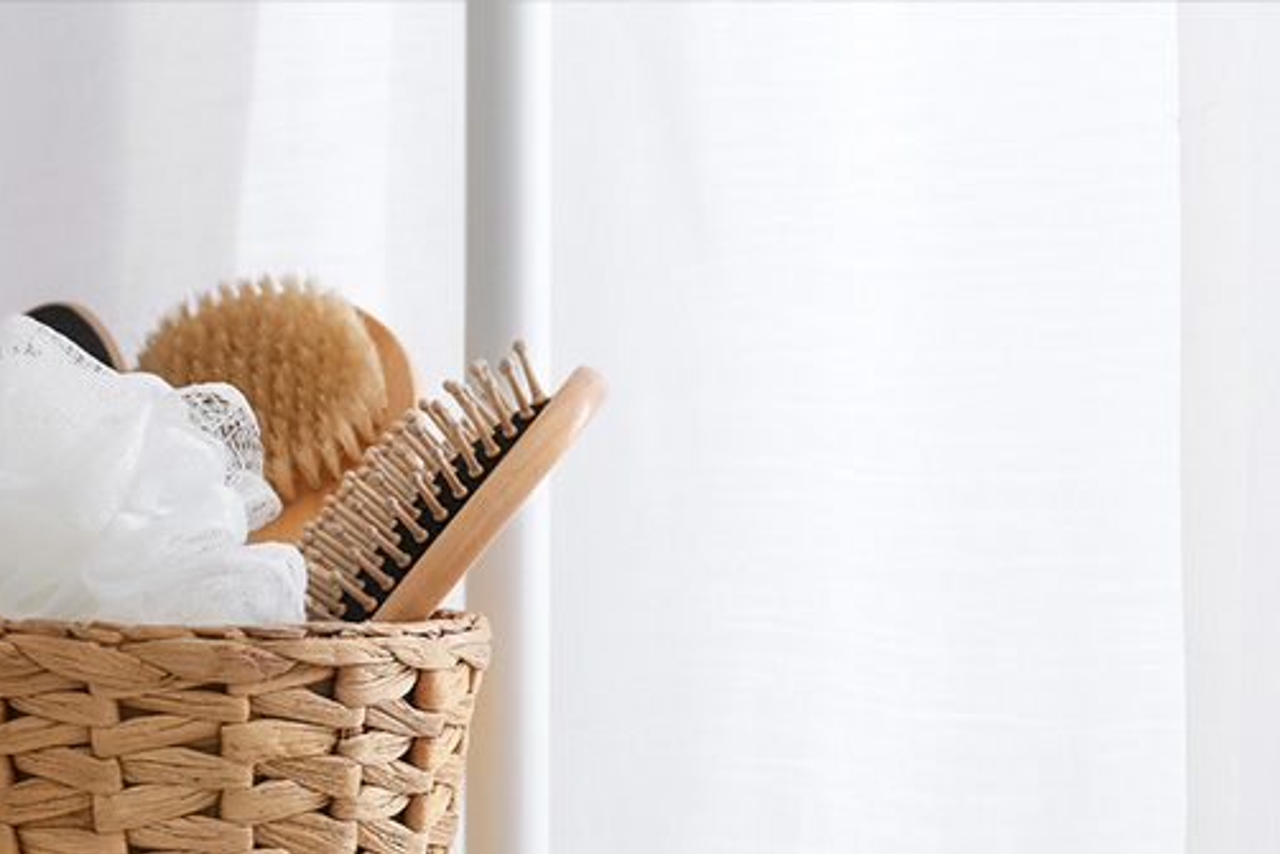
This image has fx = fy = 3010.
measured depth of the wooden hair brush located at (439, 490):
827 mm.
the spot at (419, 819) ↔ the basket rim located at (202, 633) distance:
86 mm.
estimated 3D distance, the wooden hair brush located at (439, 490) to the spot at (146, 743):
114 mm.
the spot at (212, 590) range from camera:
791 mm.
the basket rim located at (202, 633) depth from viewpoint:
775 mm.
